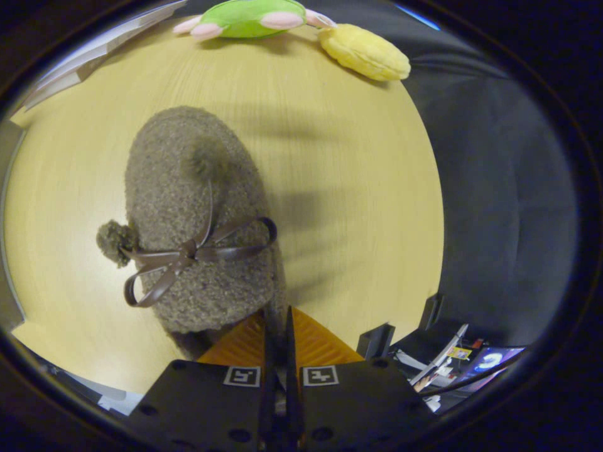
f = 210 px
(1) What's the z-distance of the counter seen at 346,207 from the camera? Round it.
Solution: Approximately 21 centimetres.
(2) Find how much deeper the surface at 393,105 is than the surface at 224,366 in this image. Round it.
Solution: Approximately 24 centimetres.
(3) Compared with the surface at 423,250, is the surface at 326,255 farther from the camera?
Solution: No.
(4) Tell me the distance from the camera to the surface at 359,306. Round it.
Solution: Approximately 21 centimetres.
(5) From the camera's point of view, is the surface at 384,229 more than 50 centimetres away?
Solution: No.
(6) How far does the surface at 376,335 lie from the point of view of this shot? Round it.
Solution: Approximately 22 centimetres.
